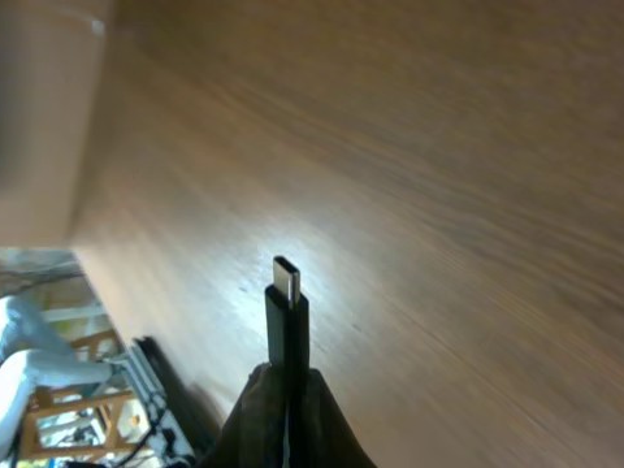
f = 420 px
- camera depth of the spot at (68, 323) (mm): 2148
- depth at the spot at (463, 384) (mm): 263
- the spot at (13, 130) depth value (mm): 625
- more distant of the spot at (463, 52) / the spot at (319, 412): spot at (463, 52)
- the spot at (151, 229) vs the spot at (414, 243) farther: spot at (151, 229)
